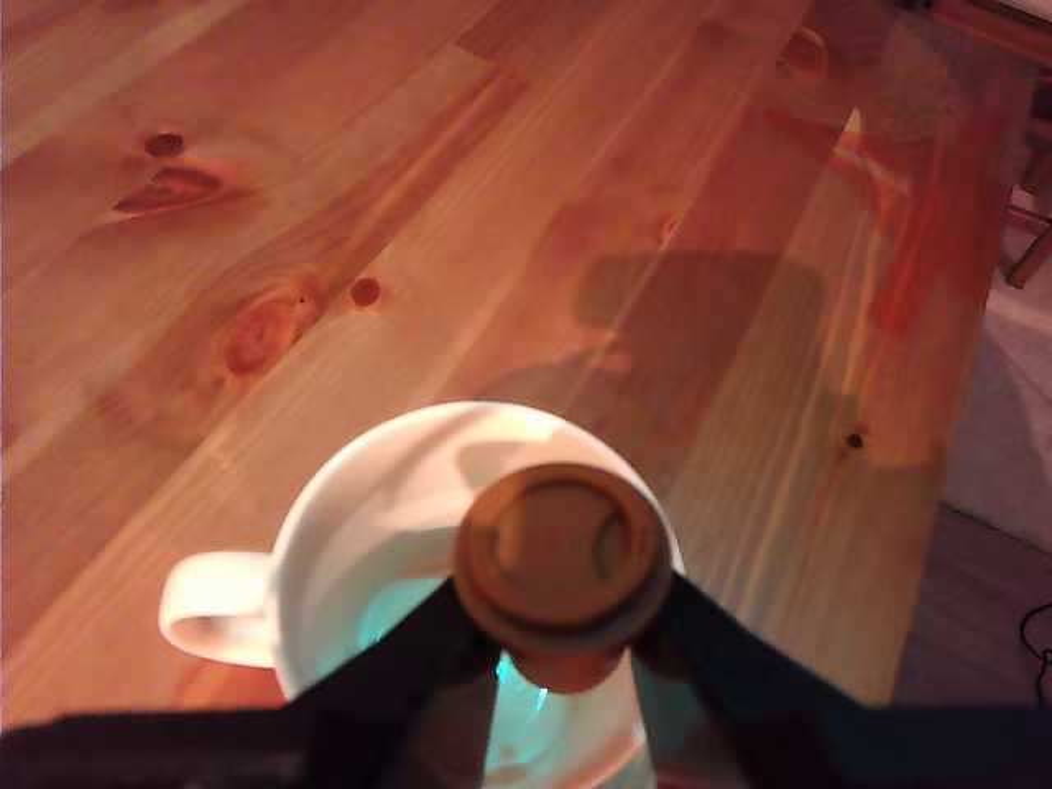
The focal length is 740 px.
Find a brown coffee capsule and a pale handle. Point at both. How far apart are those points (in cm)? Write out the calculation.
Brown coffee capsule: at (561, 554), depth ≈ 9.7 cm
Pale handle: at (214, 595), depth ≈ 15.0 cm
Gap in the image plane ≈ 7.0 cm
Depth gap = 15.0 - 9.7 = 5.3 cm
Straight-line distance = sqrt(gap in the image plane^2 + depth gap^2) = sqrt(7.0^2 + 5.3^2) = 8.8 cm
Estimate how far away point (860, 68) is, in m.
0.399
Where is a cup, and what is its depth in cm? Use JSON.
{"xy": [364, 549], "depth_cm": 16.7}
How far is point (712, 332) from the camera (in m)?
0.292
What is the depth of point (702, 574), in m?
0.240
